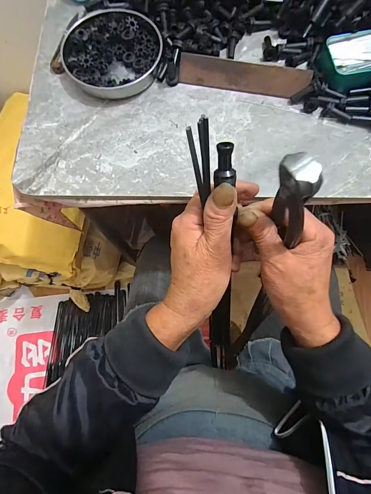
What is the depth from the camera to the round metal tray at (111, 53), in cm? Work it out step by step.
Edges: (60, 53), (162, 53)
Actual span across the line of sight ≈ 14.5 cm
Span in the image = 162 - 60 = 102 px
Focal length ≈ 280 px
Distance from the camera = focal length * actual span / span in the image = 280 * 14.5 / 102 = 39.8 cm
